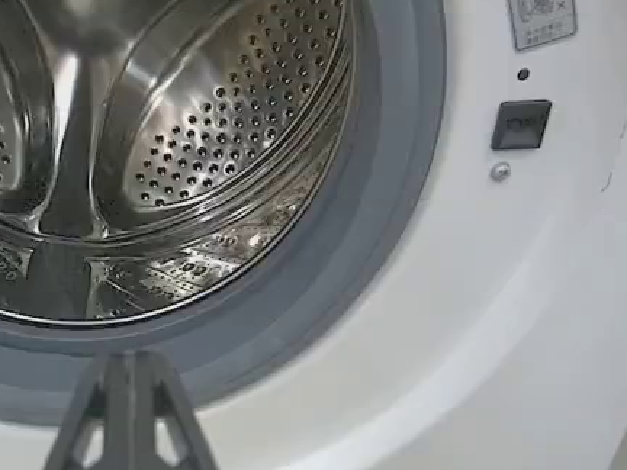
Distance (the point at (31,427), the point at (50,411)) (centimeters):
1.8
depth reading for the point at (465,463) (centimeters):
42.8
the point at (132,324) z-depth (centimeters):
45.0
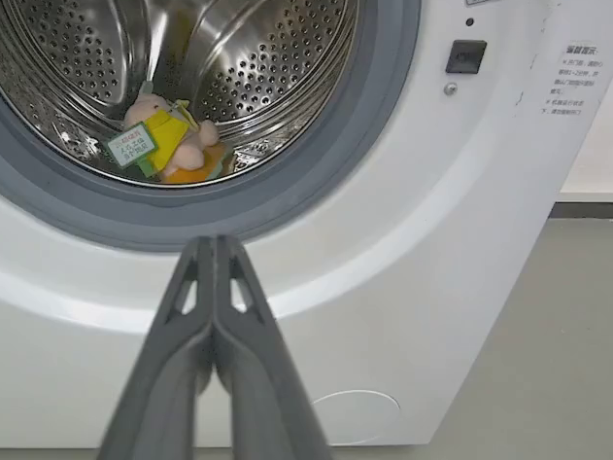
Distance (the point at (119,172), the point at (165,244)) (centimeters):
15.2
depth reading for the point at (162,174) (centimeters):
53.4
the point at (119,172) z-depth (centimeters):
49.3
